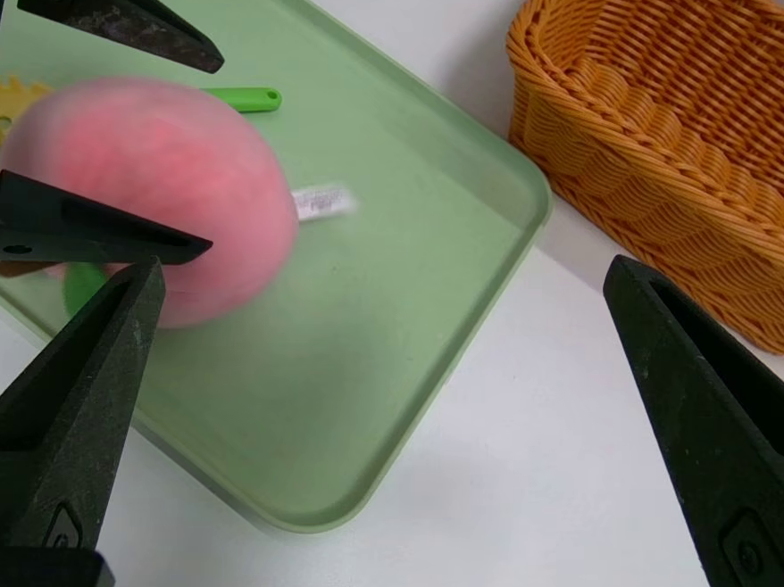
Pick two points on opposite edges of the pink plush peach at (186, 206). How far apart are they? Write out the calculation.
Physical size ≈ 10.6 cm
Opposite edges: (65, 88), (267, 285)
Apparent size = √((267 − 65)² + (285 − 88)²) = 282 px
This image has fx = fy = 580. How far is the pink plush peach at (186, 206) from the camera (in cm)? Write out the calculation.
Distance = focal length × physical size ÷ apparent size = 580 × 10.6 ÷ 282 = 21.8 cm
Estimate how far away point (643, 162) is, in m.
0.28
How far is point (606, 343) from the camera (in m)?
0.34
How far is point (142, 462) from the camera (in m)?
0.26
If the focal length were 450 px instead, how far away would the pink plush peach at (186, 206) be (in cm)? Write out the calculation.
Distance = focal length × physical size ÷ apparent size = 450 × 10.6 ÷ 282 = 16.9 cm
